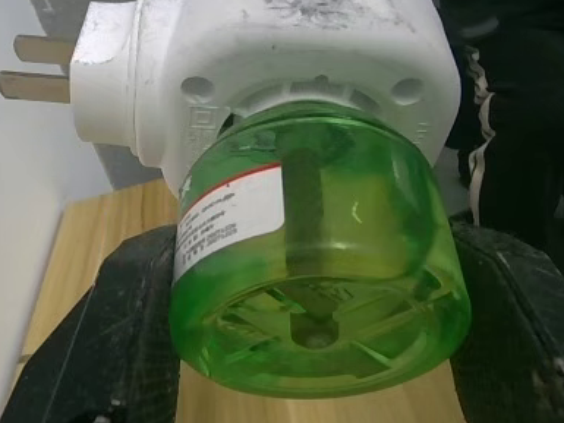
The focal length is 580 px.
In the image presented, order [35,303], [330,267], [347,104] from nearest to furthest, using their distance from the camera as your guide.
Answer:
[330,267]
[347,104]
[35,303]

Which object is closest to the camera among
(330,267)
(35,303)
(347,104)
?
(330,267)

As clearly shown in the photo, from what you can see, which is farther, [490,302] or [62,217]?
[62,217]

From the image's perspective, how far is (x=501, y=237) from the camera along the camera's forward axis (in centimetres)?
8.1

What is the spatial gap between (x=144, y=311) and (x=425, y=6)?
0.236 ft

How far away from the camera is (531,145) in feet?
2.91

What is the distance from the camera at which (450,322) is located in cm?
7.5

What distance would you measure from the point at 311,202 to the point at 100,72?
52 millimetres

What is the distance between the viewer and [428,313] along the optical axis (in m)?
0.07

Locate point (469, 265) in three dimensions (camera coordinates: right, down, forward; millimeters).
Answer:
(25, 7, 79)

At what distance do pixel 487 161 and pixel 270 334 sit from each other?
897mm

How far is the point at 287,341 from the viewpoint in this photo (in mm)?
79

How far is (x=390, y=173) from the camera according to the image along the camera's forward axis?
0.07 m

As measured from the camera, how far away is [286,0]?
8.7 cm

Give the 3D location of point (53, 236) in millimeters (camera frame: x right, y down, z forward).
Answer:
(-224, 24, 559)

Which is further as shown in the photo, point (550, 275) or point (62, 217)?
point (62, 217)

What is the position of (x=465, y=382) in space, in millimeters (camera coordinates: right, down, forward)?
(25, 24, 81)

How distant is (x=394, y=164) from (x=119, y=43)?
0.06m

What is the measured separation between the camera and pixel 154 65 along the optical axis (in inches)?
3.88

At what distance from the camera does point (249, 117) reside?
0.08m

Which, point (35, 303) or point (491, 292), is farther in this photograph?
point (35, 303)

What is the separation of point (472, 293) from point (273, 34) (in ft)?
0.15
